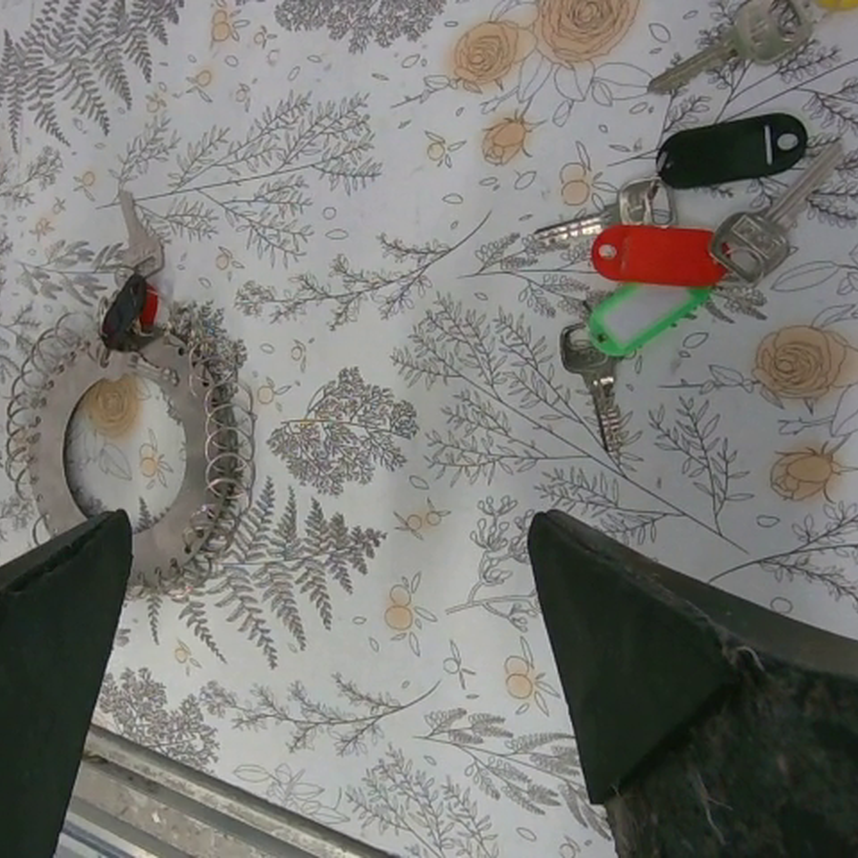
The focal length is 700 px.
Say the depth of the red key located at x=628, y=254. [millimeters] ~262 mm
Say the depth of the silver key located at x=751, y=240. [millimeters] ~250 mm
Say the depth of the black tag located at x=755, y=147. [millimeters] ~249 mm
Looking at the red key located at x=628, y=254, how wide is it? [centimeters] ~2.1 cm
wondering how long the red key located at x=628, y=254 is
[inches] ~1.7 in
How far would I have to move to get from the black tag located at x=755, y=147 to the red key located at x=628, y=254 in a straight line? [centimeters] ~5.6 cm
